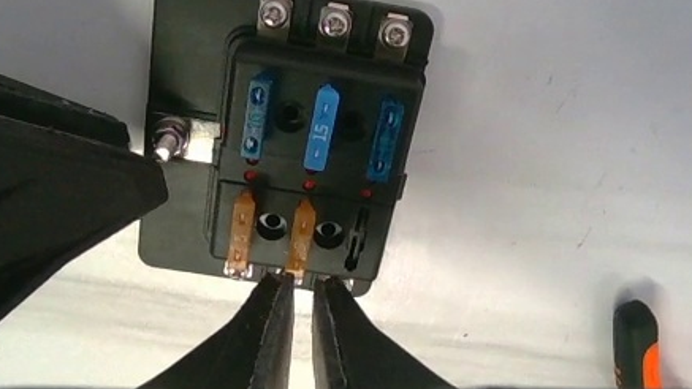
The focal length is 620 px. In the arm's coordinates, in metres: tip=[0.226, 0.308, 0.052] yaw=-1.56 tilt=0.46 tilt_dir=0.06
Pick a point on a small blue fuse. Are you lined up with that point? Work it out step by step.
Small blue fuse: pixel (328, 98)
Going straight down, the gripper lands at: (293, 259)
Offset right in the picture ≈ 0.008 m
Offset up in the picture ≈ 0.044 m
Picture right, in the arm's axes = (cos(yaw), sin(yaw)) = (cos(-1.56), sin(-1.56)) = (0.011, -1.000)
Picture up, in the arm's axes = (-sin(yaw), cos(yaw)) = (1.000, 0.011)
Move = offset right * picture right + offset up * picture up = 0.008 * (0.011, -1.000) + 0.044 * (1.000, 0.011) = (0.044, -0.008) m
Goal = tip + move = (0.226, 0.308) + (0.044, -0.008) = (0.270, 0.300) m
Length of the move = sqrt(0.044^2 + (-0.008)^2) = 0.045 m
Lined up (within 0.02 m)? 0.045 >= 0.02, so no
